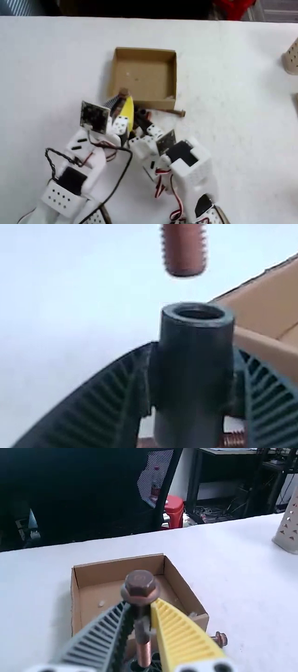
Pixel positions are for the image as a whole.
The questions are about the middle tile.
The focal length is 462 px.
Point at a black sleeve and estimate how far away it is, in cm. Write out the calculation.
Pixel: (193, 348)
Endpoints: (158, 374), (231, 383)
Size in the image = √((231 − 158)² + (383 − 374)²) = 74 px
Real size ≈ 2.0 cm
Distance from the camera = focal length × real size / size in the image = 462 × 2.0 / 74 = 12.5 cm
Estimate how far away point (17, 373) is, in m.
0.26
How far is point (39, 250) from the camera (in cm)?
43.0
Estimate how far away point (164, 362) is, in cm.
12.1
